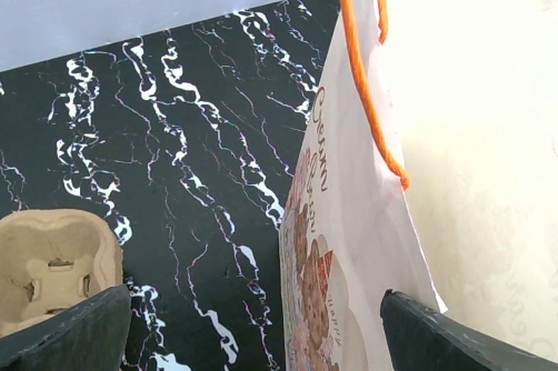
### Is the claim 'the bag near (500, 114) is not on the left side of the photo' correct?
yes

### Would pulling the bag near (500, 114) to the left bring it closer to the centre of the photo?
yes

